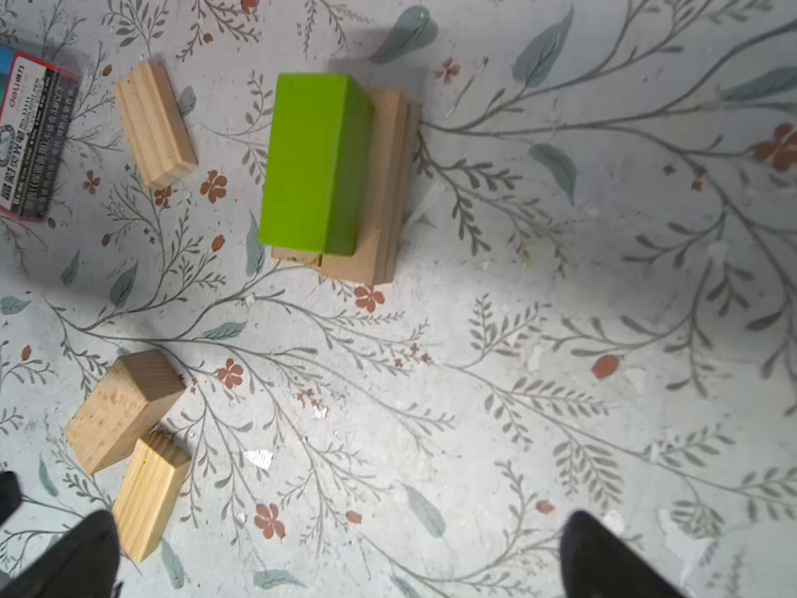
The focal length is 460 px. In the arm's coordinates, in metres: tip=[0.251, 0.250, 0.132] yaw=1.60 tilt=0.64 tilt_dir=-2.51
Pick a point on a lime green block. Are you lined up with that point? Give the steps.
Lime green block: pixel (320, 133)
Where the gripper would land if lowered straight down: (440, 405)
Error right in the image ≈ -0.030 m
Error up in the image ≈ 0.101 m
Image right, in the arm's axes = (cos(yaw), sin(yaw)) = (cos(1.60), sin(1.60)) = (-0.029, 1.000)
Image up, in the arm's axes = (-sin(yaw), cos(yaw)) = (-1.000, -0.029)
Move = error right × image right + error up × image up = -0.030 × (-0.029, 1.000) + 0.101 × (-1.000, -0.029) = (-0.100, -0.033) m
Target = tip + move = (0.251, 0.250) + (-0.100, -0.033) = (0.151, 0.217) m
Distance to move = √((-0.100)² + (-0.033)²) = 0.105 m
Lined up (within 0.02 m)? 0.105 ≥ 0.02, so no
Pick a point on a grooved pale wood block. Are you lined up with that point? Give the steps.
Grooved pale wood block: pixel (143, 92)
Where the gripper would land if lowered straight down: (440, 405)
Error right in the image ≈ -0.156 m
Error up in the image ≈ 0.151 m
Image right, in the arm's axes = (cos(yaw), sin(yaw)) = (cos(1.60), sin(1.60)) = (-0.029, 1.000)
Image up, in the arm's axes = (-sin(yaw), cos(yaw)) = (-1.000, -0.029)
Move = error right × image right + error up × image up = -0.156 × (-0.029, 1.000) + 0.151 × (-1.000, -0.029) = (-0.146, -0.160) m
Target = tip + move = (0.251, 0.250) + (-0.146, -0.160) = (0.105, 0.090) m
Distance to move = √((-0.146)² + (-0.160)²) = 0.217 m
Lined up (within 0.02 m)? 0.217 ≥ 0.02, so no
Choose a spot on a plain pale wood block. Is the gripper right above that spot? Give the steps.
Plain pale wood block: pixel (139, 388)
Where the gripper would land if lowered straight down: (440, 405)
Error right in the image ≈ -0.149 m
Error up in the image ≈ 0.001 m
Image right, in the arm's axes = (cos(yaw), sin(yaw)) = (cos(1.60), sin(1.60)) = (-0.029, 1.000)
Image up, in the arm's axes = (-sin(yaw), cos(yaw)) = (-1.000, -0.029)
Move = error right × image right + error up × image up = -0.149 × (-0.029, 1.000) + 0.001 × (-1.000, -0.029) = (0.003, -0.149) m
Target = tip + move = (0.251, 0.250) + (0.003, -0.149) = (0.254, 0.101) m
Distance to move = √(0.003² + (-0.149)²) = 0.149 m
Lined up (within 0.02 m)? 0.149 ≥ 0.02, so no
